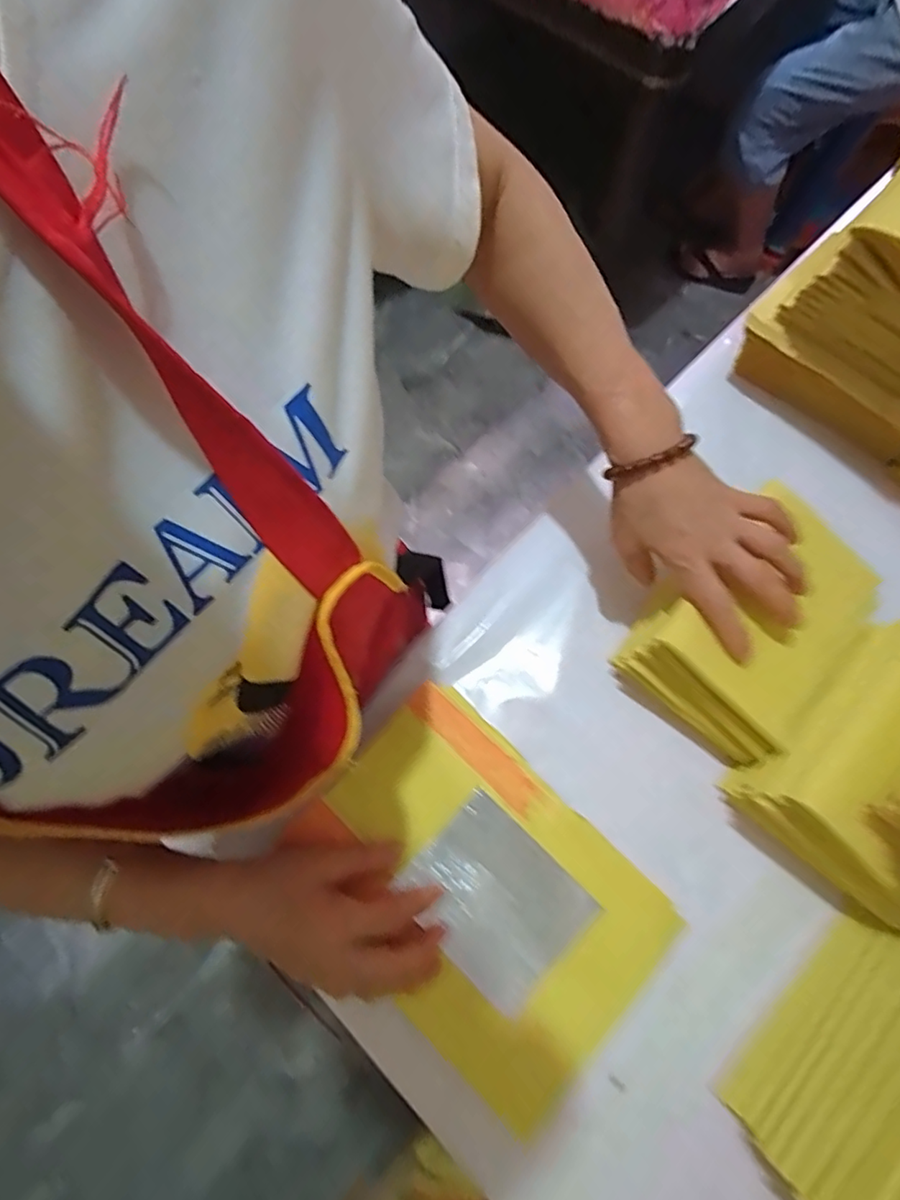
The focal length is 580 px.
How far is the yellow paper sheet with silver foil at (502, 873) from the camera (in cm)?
37.0
